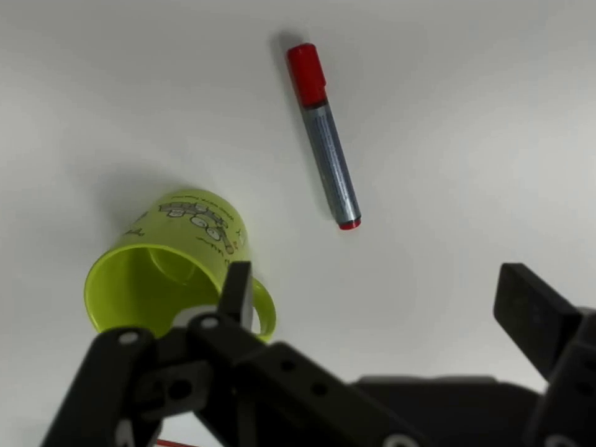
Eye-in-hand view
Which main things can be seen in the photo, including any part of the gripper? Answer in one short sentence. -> The photo shows a yellow-green mug, a marker with a red cap, part of a red object at the bottom edge, and a black gripper, over a pale surface.
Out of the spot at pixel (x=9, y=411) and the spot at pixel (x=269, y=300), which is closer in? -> spot at pixel (x=269, y=300)
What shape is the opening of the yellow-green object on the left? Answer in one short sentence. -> The opening is round.
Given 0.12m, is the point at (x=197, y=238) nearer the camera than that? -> no
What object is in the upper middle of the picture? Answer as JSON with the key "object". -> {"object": "marker"}
